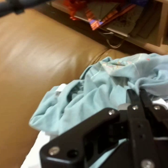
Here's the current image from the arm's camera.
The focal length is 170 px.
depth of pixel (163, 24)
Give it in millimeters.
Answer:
About 546 mm
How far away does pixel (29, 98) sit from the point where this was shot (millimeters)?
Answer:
About 431 mm
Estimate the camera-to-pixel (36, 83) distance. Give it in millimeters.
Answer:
About 429 mm
